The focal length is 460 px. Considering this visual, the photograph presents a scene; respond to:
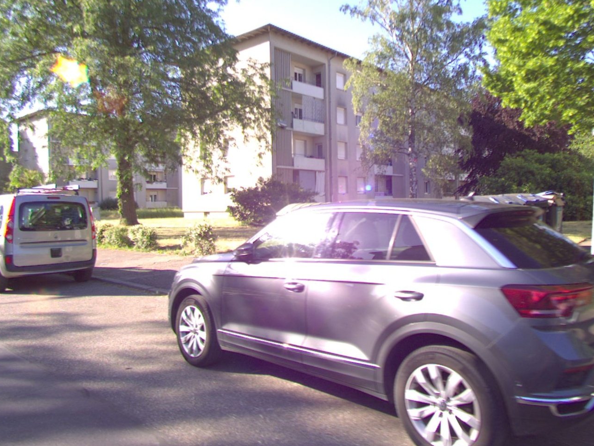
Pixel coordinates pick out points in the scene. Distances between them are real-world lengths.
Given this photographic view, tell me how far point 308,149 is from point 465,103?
1435 cm

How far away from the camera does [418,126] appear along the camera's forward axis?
2601 centimetres

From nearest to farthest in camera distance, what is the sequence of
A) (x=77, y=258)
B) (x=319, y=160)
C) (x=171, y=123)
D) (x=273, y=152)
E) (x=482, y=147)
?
(x=77, y=258) < (x=171, y=123) < (x=273, y=152) < (x=319, y=160) < (x=482, y=147)

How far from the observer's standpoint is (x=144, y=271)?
10.5m

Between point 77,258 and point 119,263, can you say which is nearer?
point 77,258

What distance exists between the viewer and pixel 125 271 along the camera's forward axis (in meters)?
10.5

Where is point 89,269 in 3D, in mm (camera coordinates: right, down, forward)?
(-4278, 914, 9898)

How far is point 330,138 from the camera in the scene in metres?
36.2

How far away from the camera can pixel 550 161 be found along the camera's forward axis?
2484 cm

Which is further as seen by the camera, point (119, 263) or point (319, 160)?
point (319, 160)

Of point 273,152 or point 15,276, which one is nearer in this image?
point 15,276

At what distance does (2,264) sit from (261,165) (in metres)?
19.3

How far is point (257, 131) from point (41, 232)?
18.6 metres

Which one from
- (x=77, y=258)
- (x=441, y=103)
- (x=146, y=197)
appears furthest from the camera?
(x=146, y=197)

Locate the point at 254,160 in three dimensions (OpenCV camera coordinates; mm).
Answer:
(-3006, -4318, 32942)

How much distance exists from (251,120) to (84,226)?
70.7 feet

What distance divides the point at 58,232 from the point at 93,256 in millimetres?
841

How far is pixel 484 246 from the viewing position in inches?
102

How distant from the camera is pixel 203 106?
20805 millimetres

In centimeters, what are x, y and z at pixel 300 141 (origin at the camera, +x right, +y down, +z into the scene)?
(33, -627, 3628)

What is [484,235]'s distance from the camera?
2.63 metres

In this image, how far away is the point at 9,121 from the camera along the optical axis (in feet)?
61.5

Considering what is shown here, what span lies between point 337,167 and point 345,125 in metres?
3.69
